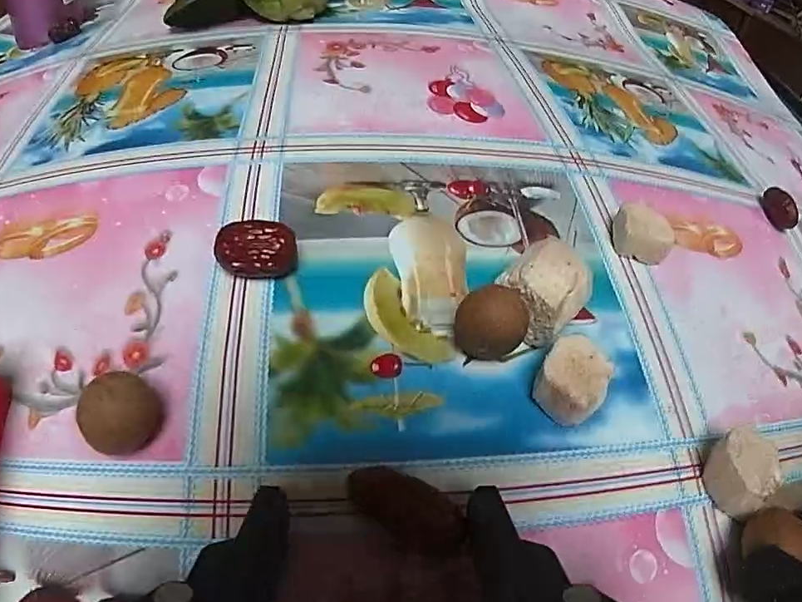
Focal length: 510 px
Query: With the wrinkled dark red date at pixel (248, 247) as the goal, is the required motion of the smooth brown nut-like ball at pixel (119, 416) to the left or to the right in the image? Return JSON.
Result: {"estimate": "right"}
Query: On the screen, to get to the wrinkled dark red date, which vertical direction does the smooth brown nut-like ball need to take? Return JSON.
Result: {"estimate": "up"}
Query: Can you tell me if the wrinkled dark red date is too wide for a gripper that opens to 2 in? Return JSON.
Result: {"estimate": false}
